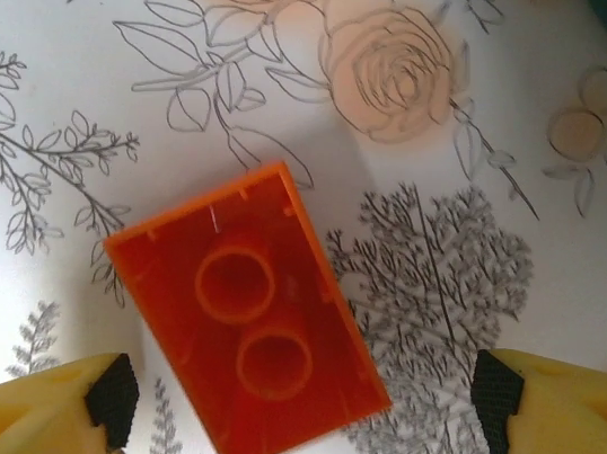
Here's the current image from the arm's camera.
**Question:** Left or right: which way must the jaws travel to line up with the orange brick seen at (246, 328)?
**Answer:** Left

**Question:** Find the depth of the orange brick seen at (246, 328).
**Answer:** 78 mm

